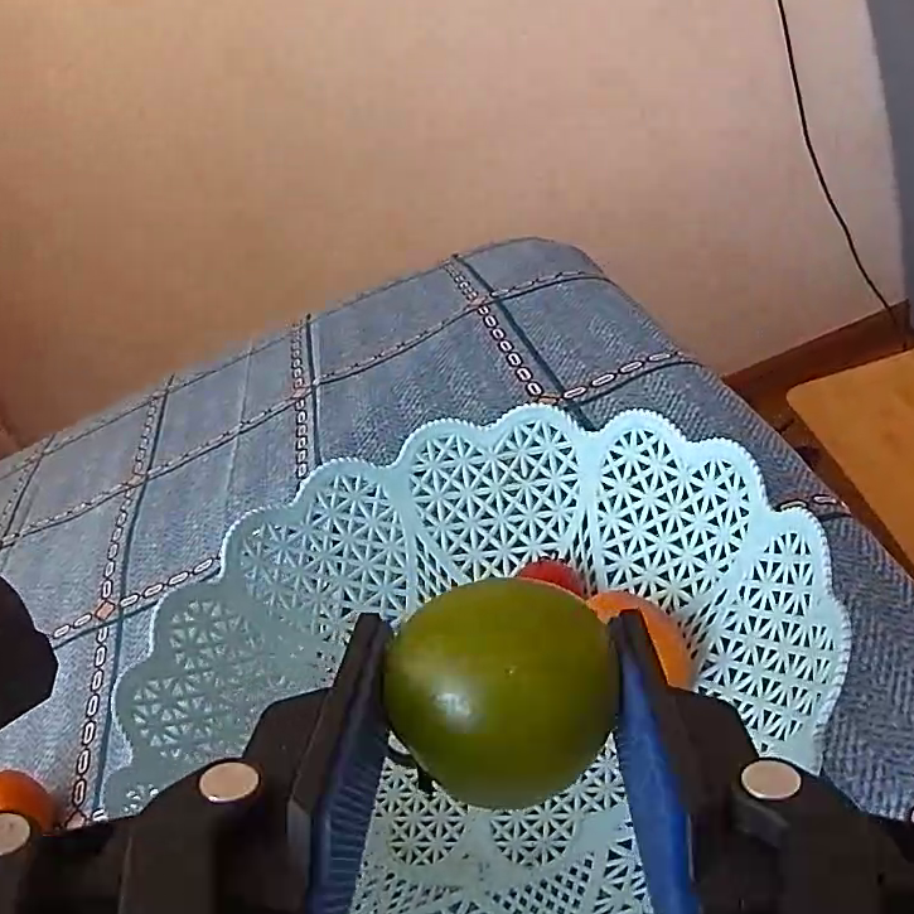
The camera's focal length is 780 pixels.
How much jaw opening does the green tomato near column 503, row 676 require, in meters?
0.033 meters wide.

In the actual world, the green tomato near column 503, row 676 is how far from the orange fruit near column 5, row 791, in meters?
Just about 0.271 meters.

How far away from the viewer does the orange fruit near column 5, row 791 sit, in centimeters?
About 24.4 centimeters from the camera.

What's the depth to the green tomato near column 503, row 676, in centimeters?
10.0 centimeters from the camera.

